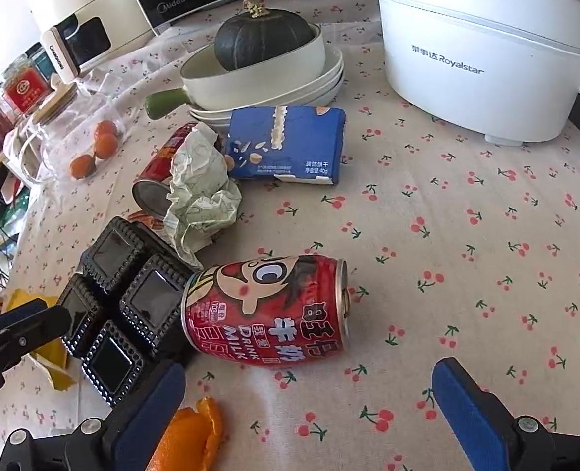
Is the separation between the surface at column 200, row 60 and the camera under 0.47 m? yep
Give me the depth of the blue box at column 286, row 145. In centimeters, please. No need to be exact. 22 cm from the camera.
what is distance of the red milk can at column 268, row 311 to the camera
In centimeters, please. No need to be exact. The camera is 14 cm from the red milk can at column 268, row 311.
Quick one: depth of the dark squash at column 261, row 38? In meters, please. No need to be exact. About 0.24 m.
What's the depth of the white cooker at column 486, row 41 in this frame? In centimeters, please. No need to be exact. The camera is 16 cm from the white cooker at column 486, row 41.
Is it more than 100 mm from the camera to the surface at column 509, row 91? yep
